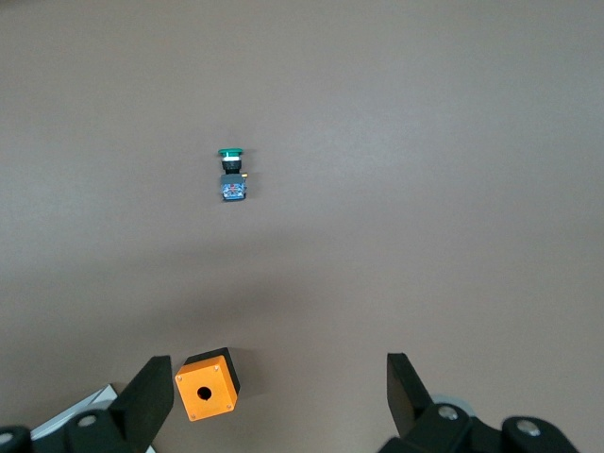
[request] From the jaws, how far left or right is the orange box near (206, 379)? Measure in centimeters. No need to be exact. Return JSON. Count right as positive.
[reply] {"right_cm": -13}
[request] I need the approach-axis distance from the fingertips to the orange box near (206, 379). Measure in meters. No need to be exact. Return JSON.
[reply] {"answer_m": 0.37}
